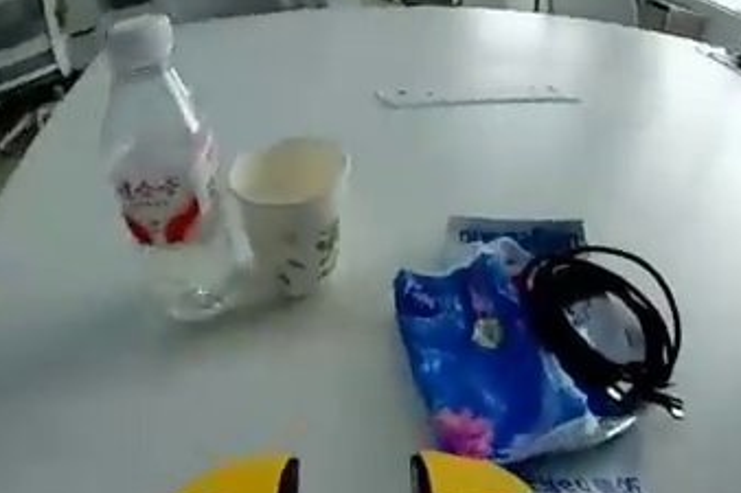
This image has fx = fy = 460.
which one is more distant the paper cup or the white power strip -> The white power strip.
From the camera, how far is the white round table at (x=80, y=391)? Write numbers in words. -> Twenty-two centimetres.
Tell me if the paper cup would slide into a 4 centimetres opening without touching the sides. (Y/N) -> N.
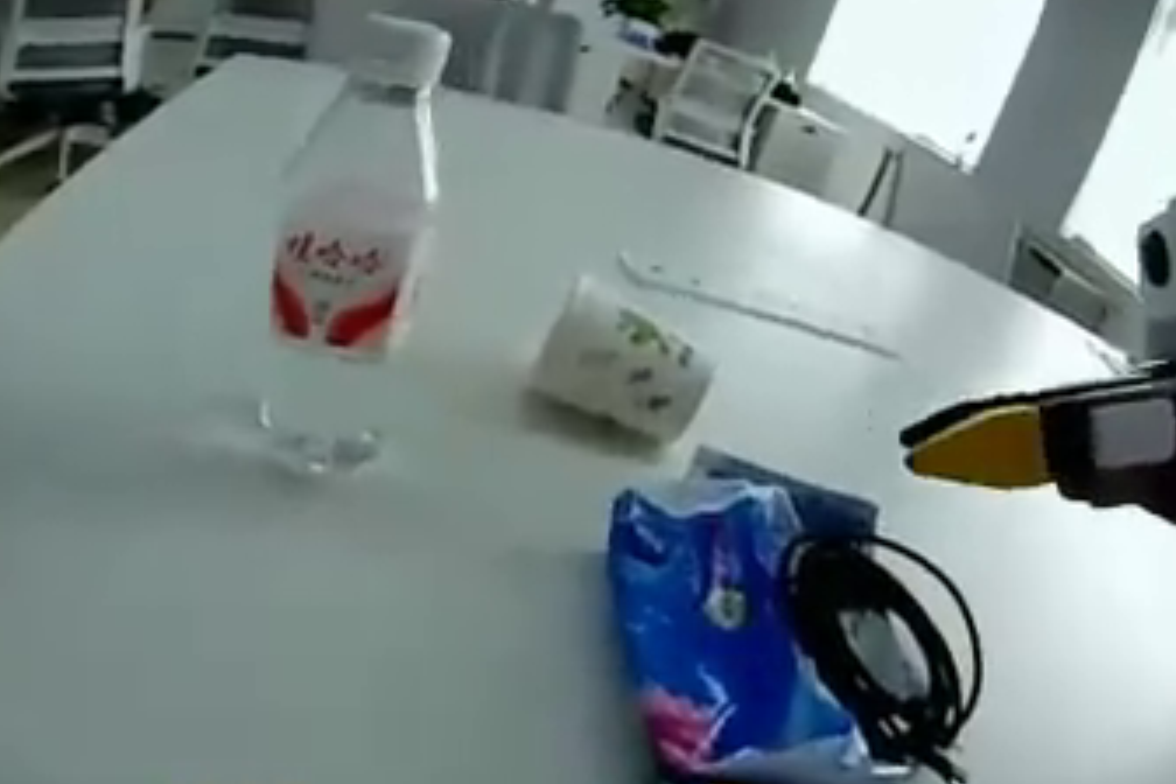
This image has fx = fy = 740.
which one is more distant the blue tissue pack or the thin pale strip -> The thin pale strip.
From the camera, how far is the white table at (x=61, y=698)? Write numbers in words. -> Nineteen centimetres.
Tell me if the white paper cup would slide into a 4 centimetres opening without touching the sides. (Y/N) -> N.
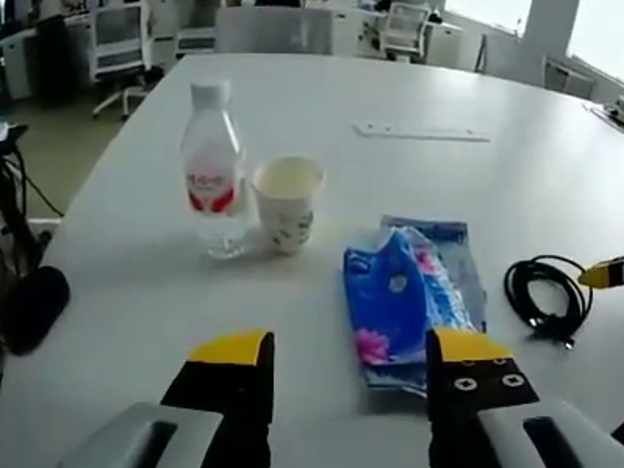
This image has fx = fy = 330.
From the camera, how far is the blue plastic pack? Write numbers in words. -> Twenty-seven centimetres.
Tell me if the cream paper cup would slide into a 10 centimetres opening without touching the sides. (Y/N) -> Y.
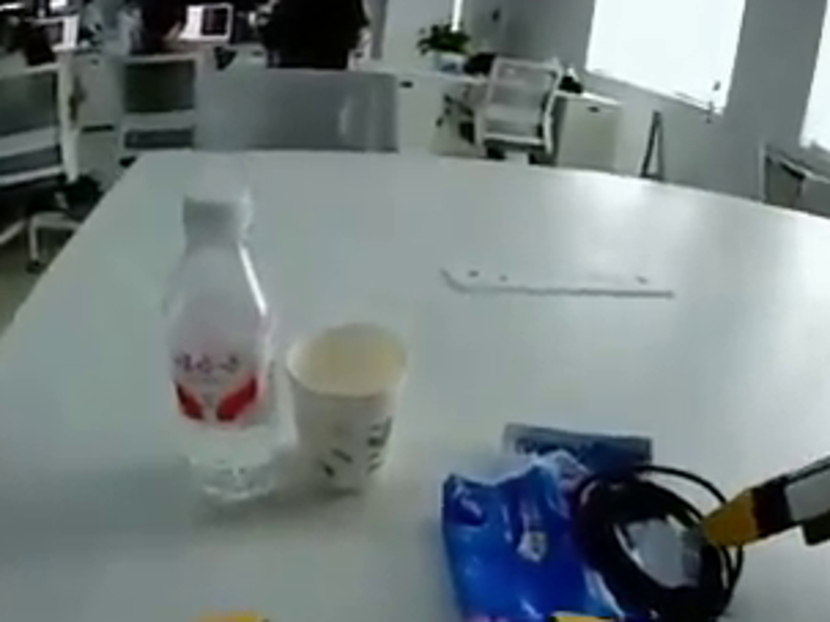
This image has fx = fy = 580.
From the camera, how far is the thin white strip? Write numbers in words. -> Sixty-two centimetres.
